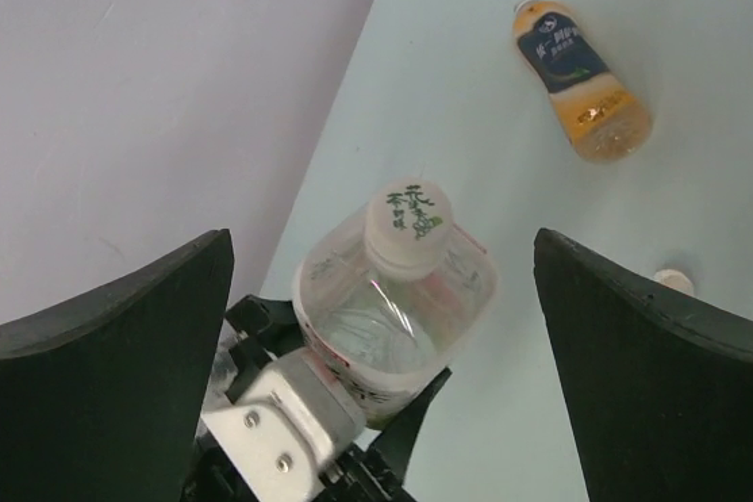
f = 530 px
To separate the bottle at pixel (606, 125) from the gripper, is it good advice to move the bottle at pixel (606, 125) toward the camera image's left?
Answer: no
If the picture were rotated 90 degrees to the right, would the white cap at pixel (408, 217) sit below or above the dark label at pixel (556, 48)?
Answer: above
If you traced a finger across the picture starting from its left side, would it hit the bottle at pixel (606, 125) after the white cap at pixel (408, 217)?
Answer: yes
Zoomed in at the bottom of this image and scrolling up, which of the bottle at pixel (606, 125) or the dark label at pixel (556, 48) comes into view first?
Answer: the bottle
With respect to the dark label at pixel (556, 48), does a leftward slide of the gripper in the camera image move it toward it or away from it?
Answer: away from it
